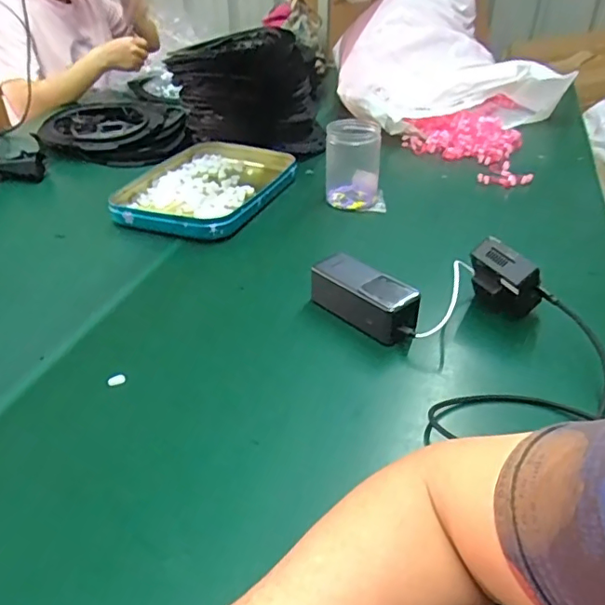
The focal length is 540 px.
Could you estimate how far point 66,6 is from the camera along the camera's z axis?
1.624 meters

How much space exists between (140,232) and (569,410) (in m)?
0.651

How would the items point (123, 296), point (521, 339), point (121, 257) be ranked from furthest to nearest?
1. point (121, 257)
2. point (123, 296)
3. point (521, 339)

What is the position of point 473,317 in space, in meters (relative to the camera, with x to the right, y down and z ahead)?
(0.209, 0.019, 0.660)

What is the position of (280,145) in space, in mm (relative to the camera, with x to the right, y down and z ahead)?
(-44, -320, 1130)

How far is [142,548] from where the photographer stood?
0.407 metres

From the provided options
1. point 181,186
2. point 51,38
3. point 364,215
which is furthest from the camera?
point 51,38

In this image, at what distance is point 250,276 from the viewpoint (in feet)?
2.472

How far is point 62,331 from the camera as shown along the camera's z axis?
0.649m

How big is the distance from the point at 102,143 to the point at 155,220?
1.311 feet

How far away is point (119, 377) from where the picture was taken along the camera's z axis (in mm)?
568

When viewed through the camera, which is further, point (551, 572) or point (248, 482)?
point (248, 482)

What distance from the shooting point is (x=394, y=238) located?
2.922 feet

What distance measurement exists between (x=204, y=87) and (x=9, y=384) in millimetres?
709

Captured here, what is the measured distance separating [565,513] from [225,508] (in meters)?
0.271

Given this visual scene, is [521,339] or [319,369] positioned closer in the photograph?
[319,369]

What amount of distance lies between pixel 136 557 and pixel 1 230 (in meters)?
0.659

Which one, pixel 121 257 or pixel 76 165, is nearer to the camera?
pixel 121 257

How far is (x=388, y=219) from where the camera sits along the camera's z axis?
0.926m

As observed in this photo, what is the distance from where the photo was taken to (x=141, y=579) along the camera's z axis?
0.387 meters

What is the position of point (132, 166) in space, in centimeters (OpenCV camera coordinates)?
(-34.9, -28.0, 114.1)

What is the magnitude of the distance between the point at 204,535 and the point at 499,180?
883 mm

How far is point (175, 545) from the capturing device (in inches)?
16.14
